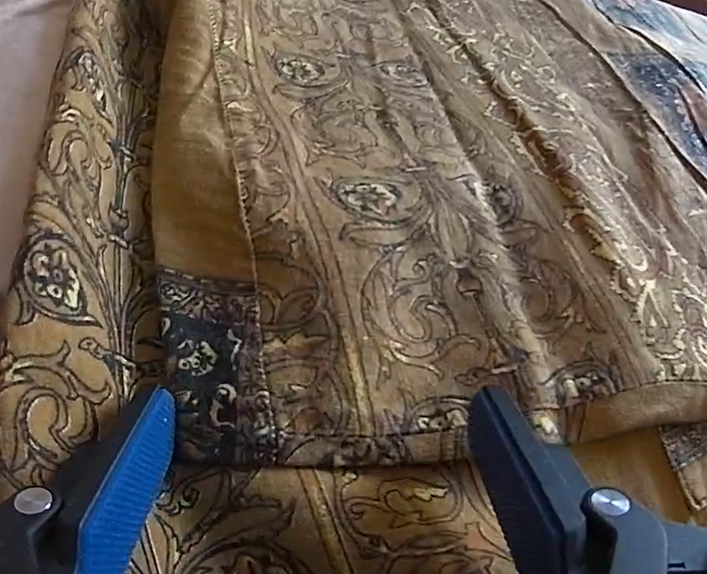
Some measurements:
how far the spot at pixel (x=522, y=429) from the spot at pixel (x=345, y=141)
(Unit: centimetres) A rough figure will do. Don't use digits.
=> Eleven centimetres
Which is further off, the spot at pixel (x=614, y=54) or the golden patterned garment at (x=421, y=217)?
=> The spot at pixel (x=614, y=54)
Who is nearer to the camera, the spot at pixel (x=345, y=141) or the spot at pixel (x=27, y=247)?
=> The spot at pixel (x=27, y=247)
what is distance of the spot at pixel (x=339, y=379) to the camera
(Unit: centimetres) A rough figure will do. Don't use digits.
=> Twelve centimetres
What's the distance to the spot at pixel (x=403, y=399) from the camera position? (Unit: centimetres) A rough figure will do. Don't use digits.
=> Thirteen centimetres
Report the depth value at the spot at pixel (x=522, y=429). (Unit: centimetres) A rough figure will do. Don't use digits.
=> Ten centimetres
